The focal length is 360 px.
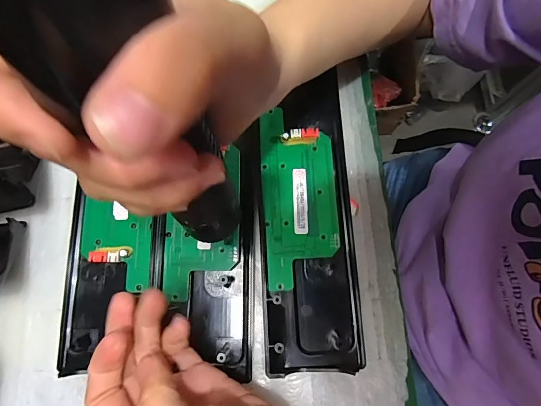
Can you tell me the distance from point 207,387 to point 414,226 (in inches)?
10.83

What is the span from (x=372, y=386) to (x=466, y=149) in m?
0.284

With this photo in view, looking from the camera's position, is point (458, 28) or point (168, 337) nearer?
point (168, 337)

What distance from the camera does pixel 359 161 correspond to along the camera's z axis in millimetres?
289

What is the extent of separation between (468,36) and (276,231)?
0.198 metres

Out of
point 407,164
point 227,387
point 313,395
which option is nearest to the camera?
point 227,387

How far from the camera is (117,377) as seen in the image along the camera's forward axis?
19.8cm

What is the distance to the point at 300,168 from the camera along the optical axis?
273 millimetres

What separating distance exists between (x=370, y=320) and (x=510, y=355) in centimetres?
10.5

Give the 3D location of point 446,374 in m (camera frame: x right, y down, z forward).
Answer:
(0.175, 0.170, 0.358)

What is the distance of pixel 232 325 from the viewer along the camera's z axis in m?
0.260

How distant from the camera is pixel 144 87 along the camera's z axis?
80 millimetres

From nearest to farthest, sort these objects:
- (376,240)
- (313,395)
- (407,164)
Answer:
(313,395) < (376,240) < (407,164)

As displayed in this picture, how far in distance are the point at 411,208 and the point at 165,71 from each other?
369mm

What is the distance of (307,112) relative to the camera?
0.949 feet

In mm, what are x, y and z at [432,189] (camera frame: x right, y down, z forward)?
(175, -14, 391)

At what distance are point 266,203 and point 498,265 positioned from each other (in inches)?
6.95

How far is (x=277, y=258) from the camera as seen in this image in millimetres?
260

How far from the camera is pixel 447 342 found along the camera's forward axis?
0.348m

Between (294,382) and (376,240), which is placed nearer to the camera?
(294,382)

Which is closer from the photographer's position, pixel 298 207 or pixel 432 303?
pixel 298 207

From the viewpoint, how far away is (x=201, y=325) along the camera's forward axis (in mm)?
261

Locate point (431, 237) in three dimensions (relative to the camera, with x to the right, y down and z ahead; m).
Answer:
(0.161, 0.034, 0.362)
